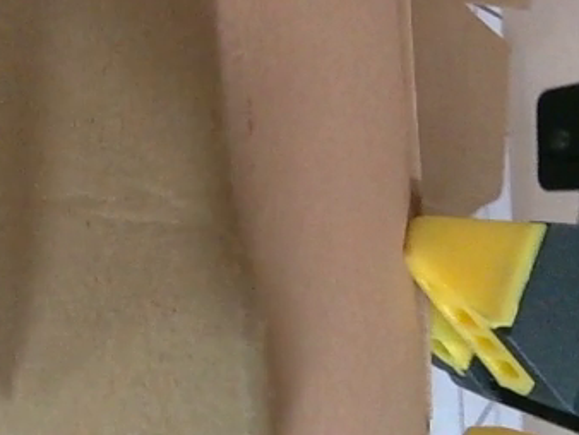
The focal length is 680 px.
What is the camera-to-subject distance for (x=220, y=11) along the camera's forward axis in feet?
0.28

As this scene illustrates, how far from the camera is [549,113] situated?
11.07 inches

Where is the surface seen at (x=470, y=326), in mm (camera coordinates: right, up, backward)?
(55, -34, -217)

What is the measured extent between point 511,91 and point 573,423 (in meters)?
0.46

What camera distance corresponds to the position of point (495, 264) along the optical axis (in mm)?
202

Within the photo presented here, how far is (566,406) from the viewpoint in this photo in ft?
0.70

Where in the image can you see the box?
(179, 228)

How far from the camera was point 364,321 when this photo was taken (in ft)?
0.50

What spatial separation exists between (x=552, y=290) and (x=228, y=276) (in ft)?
0.46

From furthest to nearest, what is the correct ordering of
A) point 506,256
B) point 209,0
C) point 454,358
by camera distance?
point 454,358 > point 506,256 > point 209,0

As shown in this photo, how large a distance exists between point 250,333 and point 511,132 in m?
0.58

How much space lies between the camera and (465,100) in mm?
461

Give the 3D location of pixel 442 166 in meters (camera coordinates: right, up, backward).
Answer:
(0.090, 0.030, -0.416)

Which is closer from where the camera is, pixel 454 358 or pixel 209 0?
pixel 209 0

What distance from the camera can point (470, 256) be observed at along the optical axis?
0.673ft

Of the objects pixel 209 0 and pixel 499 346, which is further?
pixel 499 346

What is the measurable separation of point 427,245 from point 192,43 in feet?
0.45

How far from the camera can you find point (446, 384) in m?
0.43
